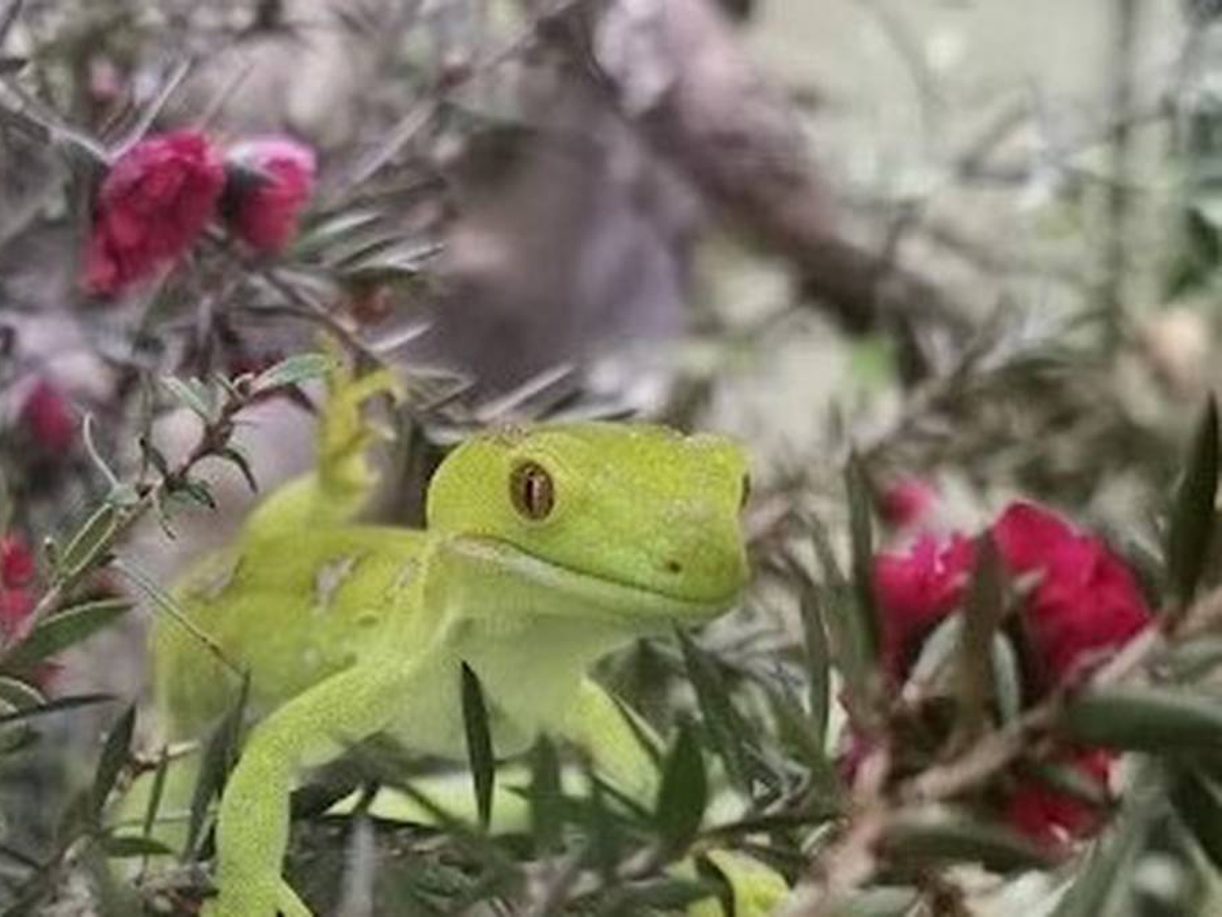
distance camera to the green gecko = 34.7 centimeters
